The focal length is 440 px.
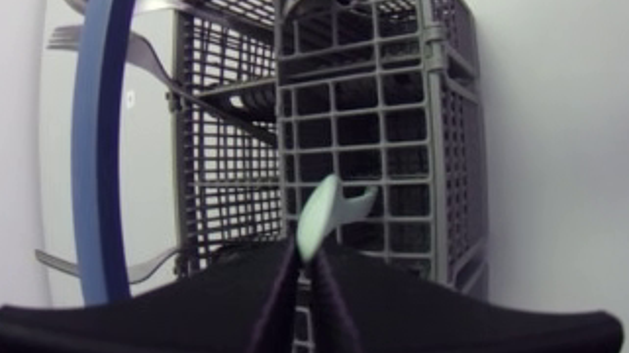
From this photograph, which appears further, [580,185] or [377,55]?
[580,185]

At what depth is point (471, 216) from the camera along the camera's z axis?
216 mm

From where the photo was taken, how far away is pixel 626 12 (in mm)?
209

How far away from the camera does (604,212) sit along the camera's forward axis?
0.226m

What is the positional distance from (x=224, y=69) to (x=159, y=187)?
214mm

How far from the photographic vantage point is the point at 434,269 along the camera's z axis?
0.541 feet

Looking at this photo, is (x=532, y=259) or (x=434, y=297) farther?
(x=532, y=259)

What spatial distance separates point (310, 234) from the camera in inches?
4.00

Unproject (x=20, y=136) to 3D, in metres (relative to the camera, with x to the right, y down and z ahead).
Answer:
(-0.456, -0.051, 0.580)

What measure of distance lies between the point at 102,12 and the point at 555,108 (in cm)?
24.5

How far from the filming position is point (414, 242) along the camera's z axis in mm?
178

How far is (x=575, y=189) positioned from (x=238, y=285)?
237 millimetres

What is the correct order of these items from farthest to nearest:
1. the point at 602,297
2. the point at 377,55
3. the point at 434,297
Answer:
1. the point at 602,297
2. the point at 377,55
3. the point at 434,297

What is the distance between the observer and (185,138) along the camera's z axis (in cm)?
23.9

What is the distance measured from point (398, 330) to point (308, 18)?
0.535 ft

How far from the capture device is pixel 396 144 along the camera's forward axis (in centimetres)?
17.0

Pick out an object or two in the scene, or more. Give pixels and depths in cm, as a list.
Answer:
- pale green utensil handle (320, 218): 10.4 cm

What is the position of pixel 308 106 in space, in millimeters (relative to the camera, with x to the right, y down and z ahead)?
(-3, -30, 191)
